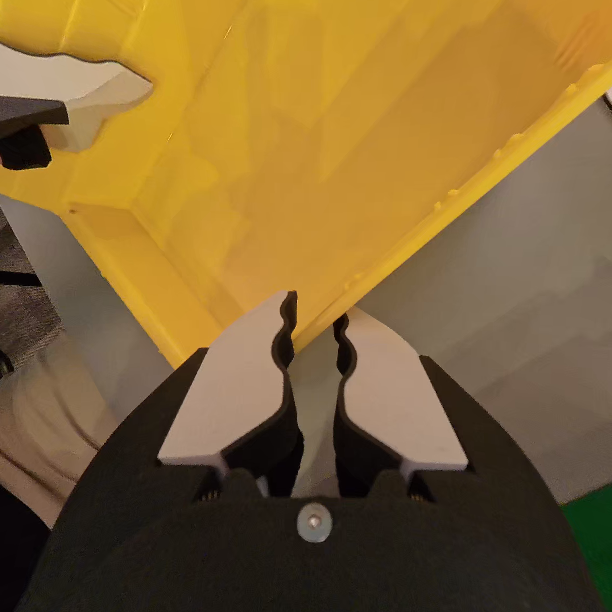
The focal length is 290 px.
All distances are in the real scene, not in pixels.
<question>How far from the point at [91, 189] is the point at [213, 381]?</question>
<answer>22.7 cm</answer>
<question>Which of the point at [245, 404] and the point at [435, 267] is at the greater distance from the camera?</question>
<answer>the point at [435, 267]</answer>
<question>Need the camera-distance difference: the point at [91, 189] minus the point at [565, 342].</question>
<answer>4.3 cm</answer>
<question>Say the depth of the point at [101, 74].</question>
<answer>17.0 cm</answer>
<question>Give the depth of the point at [510, 56] relative to the camera.</question>
<answer>14.6 cm</answer>
<question>Compute the norm of the vector from the point at [245, 404] to the point at [435, 267].</question>
<answer>18.1 cm</answer>
<question>Work out how far the point at [213, 381] is from the camera's viewpoint.</question>
<answer>8.1 cm</answer>
